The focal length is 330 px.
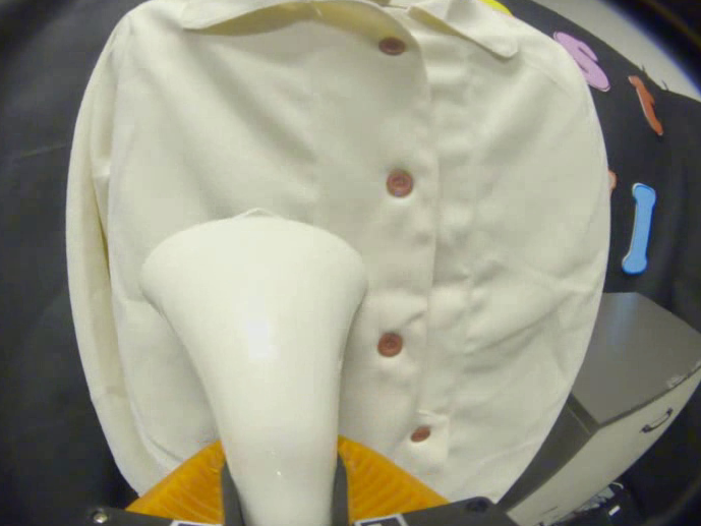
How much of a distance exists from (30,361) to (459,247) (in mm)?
469

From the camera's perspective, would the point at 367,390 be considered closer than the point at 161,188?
No

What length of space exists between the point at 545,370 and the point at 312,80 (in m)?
0.269

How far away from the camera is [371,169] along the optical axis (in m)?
0.175

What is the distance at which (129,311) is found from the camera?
0.561ft

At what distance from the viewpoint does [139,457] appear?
0.198 metres

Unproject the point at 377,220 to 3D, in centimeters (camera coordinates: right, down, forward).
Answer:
(1.5, -2.7, 18.0)

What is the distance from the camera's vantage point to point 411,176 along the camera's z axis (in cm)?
17.6

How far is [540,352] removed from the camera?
0.672 feet

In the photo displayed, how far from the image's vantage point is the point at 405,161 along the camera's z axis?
6.86 inches

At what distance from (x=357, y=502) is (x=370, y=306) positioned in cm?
12.3

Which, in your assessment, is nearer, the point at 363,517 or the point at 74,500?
the point at 363,517

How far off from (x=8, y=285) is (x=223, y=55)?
370 millimetres

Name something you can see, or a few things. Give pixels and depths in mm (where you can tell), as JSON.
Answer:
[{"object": "buttons", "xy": [401, 183], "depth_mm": 177}, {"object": "cream shirt", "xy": [494, 227], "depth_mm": 187}, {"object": "grey cabinet", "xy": [632, 378]}, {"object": "garment steamer", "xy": [267, 368]}]

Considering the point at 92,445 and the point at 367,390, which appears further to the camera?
the point at 92,445

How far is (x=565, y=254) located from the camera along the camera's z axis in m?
0.194

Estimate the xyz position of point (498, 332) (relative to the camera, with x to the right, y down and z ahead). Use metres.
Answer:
(0.097, 0.047, 0.196)

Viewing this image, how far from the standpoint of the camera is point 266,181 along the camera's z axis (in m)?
0.172
